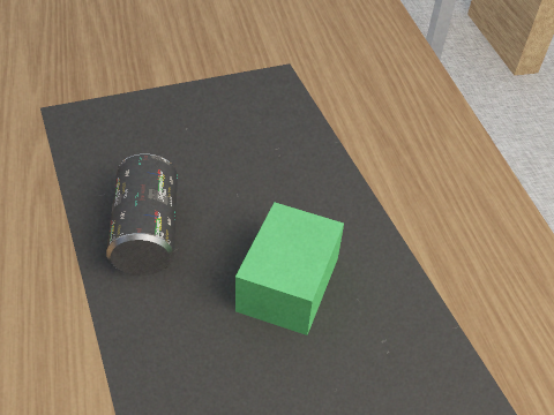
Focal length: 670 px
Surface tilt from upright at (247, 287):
1 deg
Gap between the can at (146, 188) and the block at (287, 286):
76 mm
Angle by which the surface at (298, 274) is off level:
0 deg
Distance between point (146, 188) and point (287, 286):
187 mm
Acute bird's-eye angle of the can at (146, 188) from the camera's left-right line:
86 deg
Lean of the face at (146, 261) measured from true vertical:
0 deg
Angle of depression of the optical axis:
48 deg
